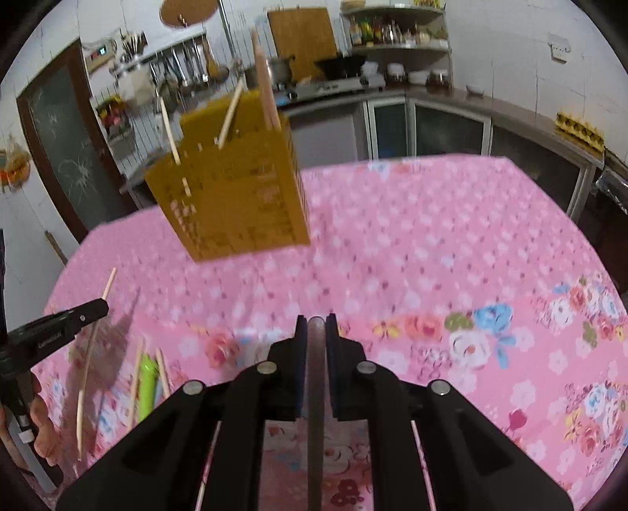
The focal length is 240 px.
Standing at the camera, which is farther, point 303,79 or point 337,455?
point 303,79

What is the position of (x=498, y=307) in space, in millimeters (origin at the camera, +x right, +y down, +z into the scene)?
(162, 43, 165)

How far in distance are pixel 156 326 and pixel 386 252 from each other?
26.0cm

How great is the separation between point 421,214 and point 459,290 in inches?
4.50

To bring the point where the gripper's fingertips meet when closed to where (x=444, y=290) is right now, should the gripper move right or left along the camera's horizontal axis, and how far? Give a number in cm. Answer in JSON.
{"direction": "right", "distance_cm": 11.4}

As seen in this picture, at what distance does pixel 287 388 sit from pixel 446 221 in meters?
0.259

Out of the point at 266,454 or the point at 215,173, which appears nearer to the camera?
the point at 266,454

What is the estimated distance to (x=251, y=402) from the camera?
0.057 m

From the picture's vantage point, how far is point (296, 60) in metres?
1.179

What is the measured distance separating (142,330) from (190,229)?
131mm

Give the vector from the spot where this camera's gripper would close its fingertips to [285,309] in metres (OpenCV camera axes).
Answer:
(-0.027, 0.009, 0.081)

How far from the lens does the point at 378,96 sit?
102.4 centimetres

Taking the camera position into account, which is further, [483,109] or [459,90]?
[459,90]

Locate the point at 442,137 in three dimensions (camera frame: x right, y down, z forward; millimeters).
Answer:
(688, -652, 1056)

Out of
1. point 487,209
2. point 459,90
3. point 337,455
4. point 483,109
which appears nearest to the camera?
point 337,455

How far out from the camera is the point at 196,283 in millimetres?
252

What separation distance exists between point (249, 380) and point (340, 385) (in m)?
0.028

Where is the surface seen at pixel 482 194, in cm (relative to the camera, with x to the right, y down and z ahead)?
(24.2, -9.1, 27.8)

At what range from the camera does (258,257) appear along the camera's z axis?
0.265 metres

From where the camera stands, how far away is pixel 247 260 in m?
0.265

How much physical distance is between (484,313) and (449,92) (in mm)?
1436

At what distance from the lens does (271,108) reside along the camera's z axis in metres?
0.162

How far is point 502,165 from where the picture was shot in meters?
0.326

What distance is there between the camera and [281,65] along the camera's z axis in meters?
0.912

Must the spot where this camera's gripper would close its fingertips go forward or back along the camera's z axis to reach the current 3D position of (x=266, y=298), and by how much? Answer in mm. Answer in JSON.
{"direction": "forward", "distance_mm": 92}

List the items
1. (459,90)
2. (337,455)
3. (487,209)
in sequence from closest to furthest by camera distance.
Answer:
(337,455) → (487,209) → (459,90)

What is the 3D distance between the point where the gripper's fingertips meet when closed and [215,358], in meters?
0.114
